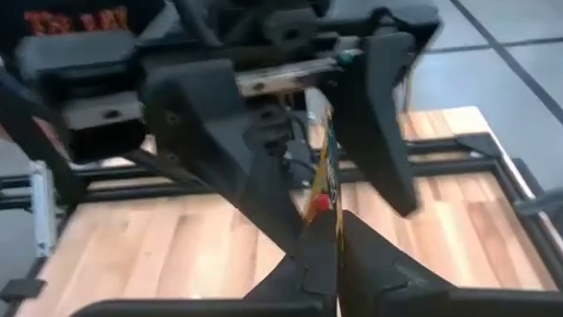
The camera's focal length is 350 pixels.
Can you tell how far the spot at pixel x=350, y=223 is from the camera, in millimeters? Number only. 92
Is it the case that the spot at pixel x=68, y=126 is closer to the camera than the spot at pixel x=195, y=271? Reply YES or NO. YES
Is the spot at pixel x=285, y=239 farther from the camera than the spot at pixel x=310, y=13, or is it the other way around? spot at pixel x=310, y=13
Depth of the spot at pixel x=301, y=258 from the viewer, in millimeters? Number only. 71
